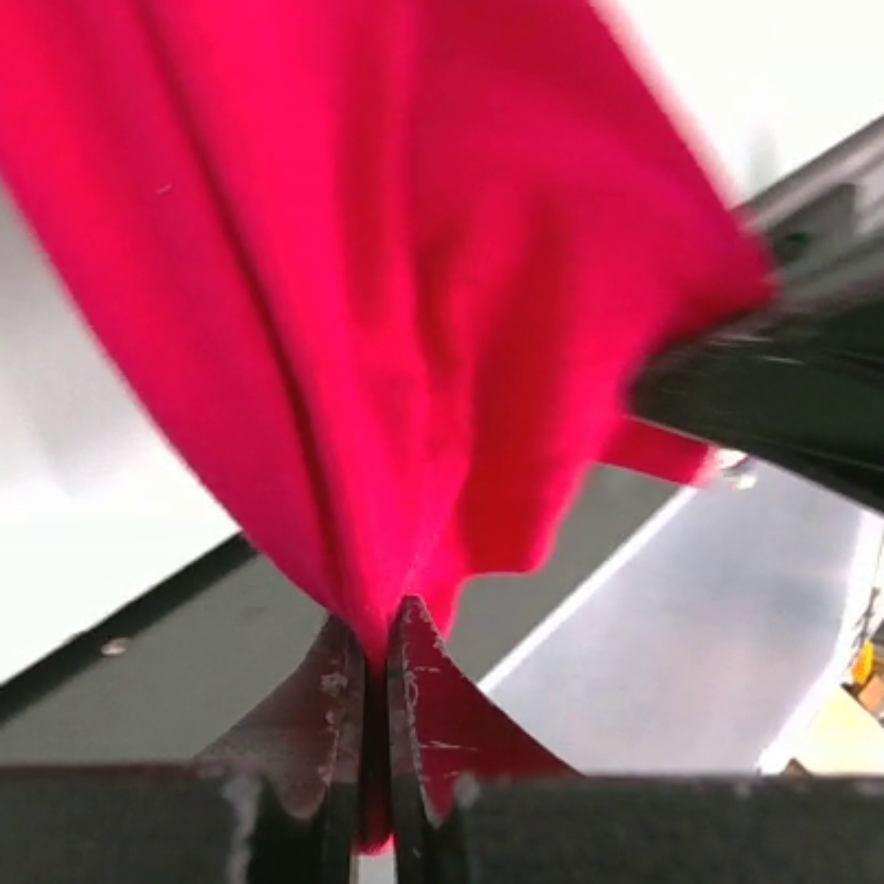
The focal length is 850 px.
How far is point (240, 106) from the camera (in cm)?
14.7
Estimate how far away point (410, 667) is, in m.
0.10
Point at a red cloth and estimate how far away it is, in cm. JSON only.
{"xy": [377, 225], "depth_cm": 17.0}
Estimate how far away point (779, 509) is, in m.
0.56
